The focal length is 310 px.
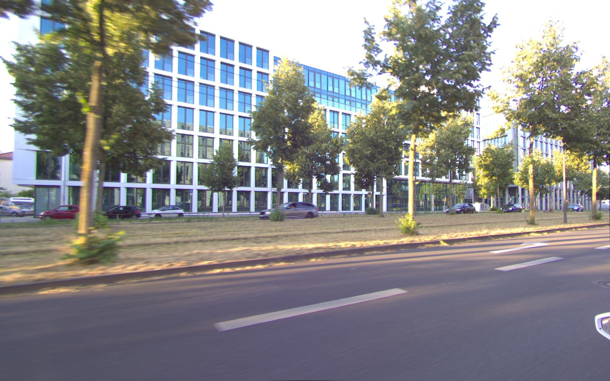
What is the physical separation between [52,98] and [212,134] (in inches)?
1141

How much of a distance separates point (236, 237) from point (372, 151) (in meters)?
19.2

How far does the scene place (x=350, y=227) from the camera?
48.5 feet

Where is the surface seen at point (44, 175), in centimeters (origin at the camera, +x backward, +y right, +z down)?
(-3275, -2758, -176)

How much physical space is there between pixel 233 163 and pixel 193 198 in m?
13.6

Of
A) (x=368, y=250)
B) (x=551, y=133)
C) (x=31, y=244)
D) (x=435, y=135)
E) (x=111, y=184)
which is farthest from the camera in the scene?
(x=111, y=184)

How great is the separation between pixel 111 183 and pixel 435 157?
35.6m

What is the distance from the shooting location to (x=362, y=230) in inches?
537

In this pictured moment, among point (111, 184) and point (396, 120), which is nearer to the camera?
point (396, 120)

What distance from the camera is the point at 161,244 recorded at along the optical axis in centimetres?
930

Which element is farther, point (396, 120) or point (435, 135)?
point (435, 135)

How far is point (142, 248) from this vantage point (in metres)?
8.62

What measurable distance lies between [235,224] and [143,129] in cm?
667

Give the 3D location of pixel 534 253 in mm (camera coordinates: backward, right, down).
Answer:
(-8514, 6184, 1596)

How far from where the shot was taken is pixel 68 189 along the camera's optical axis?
111 feet

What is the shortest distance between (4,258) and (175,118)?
1409 inches

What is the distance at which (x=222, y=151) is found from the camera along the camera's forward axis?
29.2 metres

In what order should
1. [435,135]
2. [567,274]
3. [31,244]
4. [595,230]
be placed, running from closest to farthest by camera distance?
[567,274] < [31,244] < [595,230] < [435,135]

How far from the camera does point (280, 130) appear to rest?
19.6 m

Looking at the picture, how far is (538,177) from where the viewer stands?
135 feet

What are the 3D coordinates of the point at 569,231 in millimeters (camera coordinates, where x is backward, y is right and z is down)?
(-13920, 11678, 1678)

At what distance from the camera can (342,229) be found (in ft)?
47.0

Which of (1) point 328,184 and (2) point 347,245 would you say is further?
(1) point 328,184
